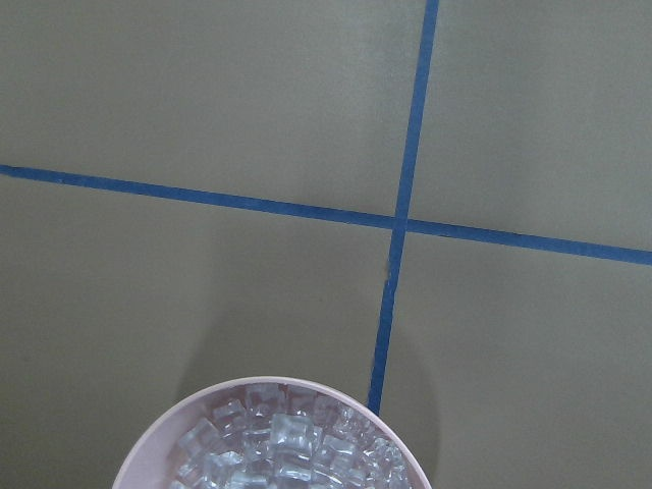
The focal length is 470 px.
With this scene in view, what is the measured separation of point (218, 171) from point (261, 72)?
0.296 feet

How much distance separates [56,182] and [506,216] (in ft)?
1.230

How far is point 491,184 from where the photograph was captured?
1.203ft

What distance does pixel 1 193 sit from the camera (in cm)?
40.9

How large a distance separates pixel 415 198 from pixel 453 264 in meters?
0.060

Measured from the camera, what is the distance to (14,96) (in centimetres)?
41.6

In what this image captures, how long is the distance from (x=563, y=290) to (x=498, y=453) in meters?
0.131

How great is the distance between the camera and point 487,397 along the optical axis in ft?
1.162

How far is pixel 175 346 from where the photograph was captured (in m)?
0.382

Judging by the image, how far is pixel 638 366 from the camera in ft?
1.133

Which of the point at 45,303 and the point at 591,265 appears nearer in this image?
the point at 591,265

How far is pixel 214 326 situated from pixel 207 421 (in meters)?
0.078

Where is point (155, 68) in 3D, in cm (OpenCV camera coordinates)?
(-14.7, -15.0, 40.4)

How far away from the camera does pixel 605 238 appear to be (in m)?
0.355

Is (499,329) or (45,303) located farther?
(45,303)

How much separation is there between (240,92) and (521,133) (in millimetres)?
229

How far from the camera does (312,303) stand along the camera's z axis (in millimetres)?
374

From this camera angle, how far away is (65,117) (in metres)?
0.409

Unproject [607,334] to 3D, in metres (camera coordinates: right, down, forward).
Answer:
(0.208, 0.068, 0.349)

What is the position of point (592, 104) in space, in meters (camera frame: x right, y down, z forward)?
(0.205, -0.107, 0.363)

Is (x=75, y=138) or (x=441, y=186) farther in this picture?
(x=75, y=138)
